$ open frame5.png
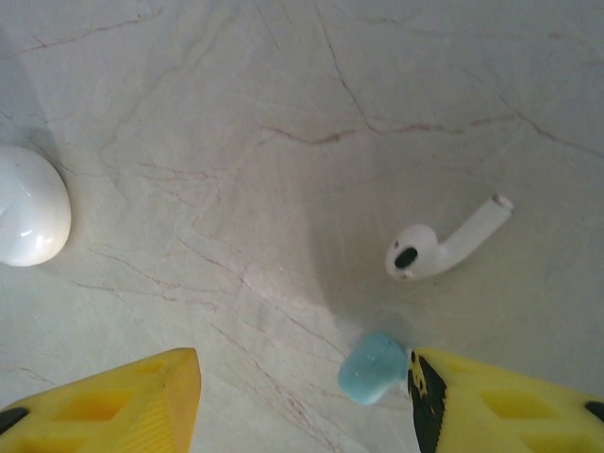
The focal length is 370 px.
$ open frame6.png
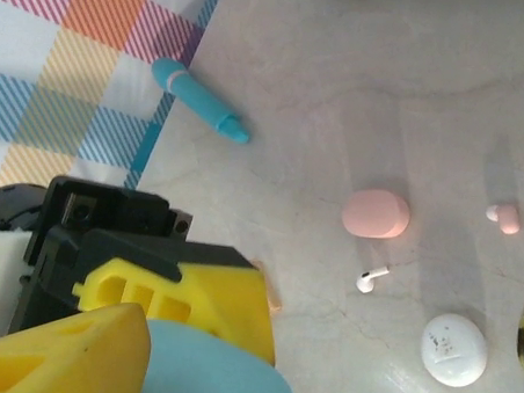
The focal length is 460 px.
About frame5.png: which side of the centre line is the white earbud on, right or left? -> Right
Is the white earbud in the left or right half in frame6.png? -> Right
